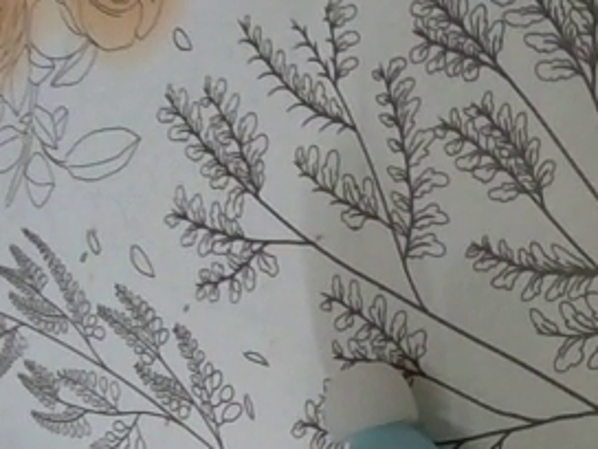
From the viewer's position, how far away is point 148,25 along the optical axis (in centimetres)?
14.7

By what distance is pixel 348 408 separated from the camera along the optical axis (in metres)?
0.12

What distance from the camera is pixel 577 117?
0.10 metres

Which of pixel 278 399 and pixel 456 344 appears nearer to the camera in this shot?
pixel 456 344

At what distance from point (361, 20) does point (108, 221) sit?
62 millimetres

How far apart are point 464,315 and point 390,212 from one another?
1.8 centimetres

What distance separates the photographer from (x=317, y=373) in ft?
0.41

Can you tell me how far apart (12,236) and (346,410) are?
0.291ft

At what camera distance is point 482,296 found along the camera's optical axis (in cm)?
10.6

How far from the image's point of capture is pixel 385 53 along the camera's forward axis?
0.12 meters

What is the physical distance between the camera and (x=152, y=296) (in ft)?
0.49

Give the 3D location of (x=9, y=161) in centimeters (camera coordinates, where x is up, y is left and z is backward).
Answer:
(1.1, 5.4, -17.5)

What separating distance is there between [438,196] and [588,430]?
35mm

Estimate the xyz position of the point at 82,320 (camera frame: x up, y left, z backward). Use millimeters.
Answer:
(-18, 38, -162)

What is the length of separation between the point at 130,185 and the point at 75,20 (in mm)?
31

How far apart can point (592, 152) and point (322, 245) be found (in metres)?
0.04

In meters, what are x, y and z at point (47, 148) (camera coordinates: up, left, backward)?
(0.013, 0.045, -0.167)

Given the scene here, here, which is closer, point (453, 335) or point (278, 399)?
point (453, 335)

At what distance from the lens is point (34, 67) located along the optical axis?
0.551ft

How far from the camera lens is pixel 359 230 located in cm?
11.9
